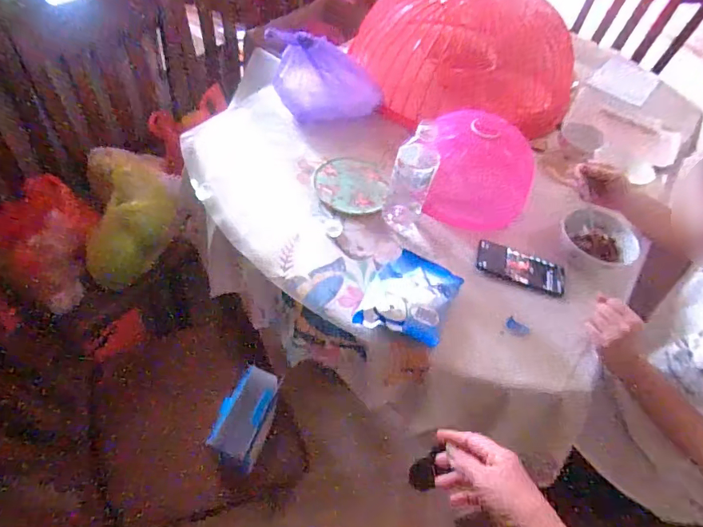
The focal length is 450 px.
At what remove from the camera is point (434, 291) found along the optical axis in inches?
28.95

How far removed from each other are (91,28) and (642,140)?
1350 mm

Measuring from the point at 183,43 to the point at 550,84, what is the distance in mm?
983

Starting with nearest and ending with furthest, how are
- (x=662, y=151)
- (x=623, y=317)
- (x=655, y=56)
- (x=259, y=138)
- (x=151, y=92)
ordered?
(x=623, y=317) → (x=259, y=138) → (x=662, y=151) → (x=151, y=92) → (x=655, y=56)

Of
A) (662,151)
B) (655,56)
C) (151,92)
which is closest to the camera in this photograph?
(662,151)

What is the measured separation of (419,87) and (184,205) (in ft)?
1.970

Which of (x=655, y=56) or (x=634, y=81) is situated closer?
(x=634, y=81)

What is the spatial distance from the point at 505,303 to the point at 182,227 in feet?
2.397

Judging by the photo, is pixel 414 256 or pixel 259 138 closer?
pixel 414 256

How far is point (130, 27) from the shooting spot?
1.143 meters

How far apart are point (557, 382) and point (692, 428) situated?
0.696 ft

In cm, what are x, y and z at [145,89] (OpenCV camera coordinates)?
(-58.5, -49.2, 123.7)

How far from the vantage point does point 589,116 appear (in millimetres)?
1176

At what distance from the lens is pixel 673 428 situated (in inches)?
30.00

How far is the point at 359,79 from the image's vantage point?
1010mm

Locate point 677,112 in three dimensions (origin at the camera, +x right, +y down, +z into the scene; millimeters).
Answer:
(857, -398, 1284)

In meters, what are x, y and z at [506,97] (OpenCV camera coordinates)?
(0.346, -0.373, 1.059)

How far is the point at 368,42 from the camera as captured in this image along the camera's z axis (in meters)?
1.080

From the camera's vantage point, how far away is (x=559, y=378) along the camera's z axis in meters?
0.722

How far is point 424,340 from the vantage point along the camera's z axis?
0.686 meters

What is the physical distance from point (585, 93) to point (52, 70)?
1.309 m

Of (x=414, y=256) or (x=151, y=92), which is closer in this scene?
(x=414, y=256)

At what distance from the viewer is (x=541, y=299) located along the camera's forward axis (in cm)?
80.5
